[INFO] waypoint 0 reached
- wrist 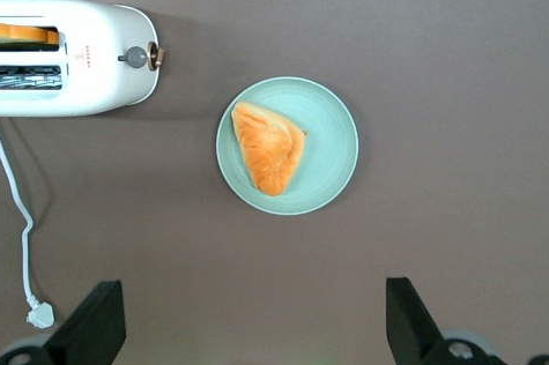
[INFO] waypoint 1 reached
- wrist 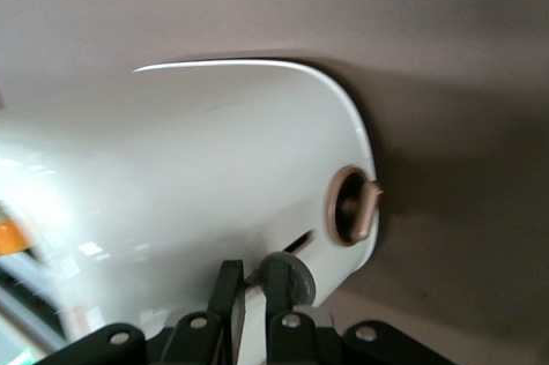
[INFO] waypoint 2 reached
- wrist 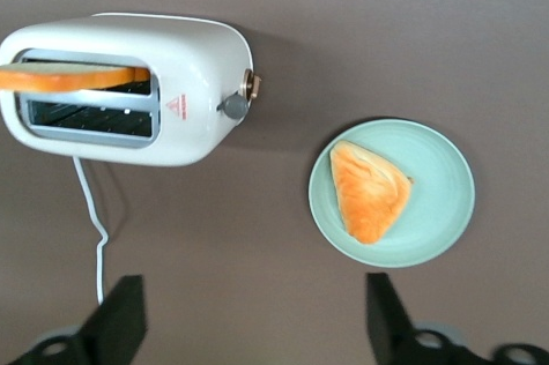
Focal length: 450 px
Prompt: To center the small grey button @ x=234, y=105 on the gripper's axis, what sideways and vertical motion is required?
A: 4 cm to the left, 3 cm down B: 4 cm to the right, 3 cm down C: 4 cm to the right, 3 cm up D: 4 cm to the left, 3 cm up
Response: D: 4 cm to the left, 3 cm up

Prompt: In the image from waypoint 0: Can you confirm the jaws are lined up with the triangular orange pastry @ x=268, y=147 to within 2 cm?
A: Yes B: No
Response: B: No

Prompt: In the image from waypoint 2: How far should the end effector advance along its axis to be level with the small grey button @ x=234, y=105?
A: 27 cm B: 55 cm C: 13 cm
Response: A: 27 cm

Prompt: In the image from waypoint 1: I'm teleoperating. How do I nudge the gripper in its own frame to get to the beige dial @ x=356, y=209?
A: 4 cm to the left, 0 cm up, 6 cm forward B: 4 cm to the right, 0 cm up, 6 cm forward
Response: B: 4 cm to the right, 0 cm up, 6 cm forward

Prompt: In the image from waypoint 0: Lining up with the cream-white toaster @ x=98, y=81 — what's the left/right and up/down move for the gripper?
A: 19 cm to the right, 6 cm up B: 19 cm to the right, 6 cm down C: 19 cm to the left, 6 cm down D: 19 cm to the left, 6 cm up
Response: D: 19 cm to the left, 6 cm up

